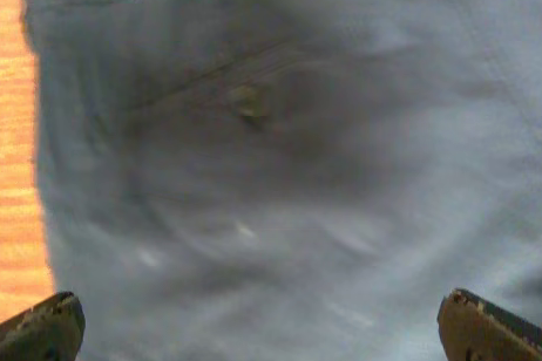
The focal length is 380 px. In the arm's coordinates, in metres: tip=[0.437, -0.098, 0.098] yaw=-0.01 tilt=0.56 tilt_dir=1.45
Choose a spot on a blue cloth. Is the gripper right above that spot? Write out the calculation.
Blue cloth: at (336, 134)
Going straight down, the gripper lands at: (246, 261)
Error right in the picture ≈ 0.048 m
Error up in the picture ≈ 0.068 m
Picture right, in the arm's axes = (cos(yaw), sin(yaw)) = (cos(-0.01), sin(-0.01)) = (1.000, -0.010)
Picture up, in the arm's axes = (-sin(yaw), cos(yaw)) = (0.010, 1.000)
Move = error right × picture right + error up × picture up = 0.048 × (1.000, -0.010) + 0.068 × (0.010, 1.000) = (0.049, 0.068) m
New position = tip + move = (0.437, -0.098) + (0.049, 0.068) = (0.486, -0.030) m
Length of the move = √(0.049² + 0.068²) = 0.084 m
Lined up (within 0.02 m)? 0.084 ≥ 0.02, so no
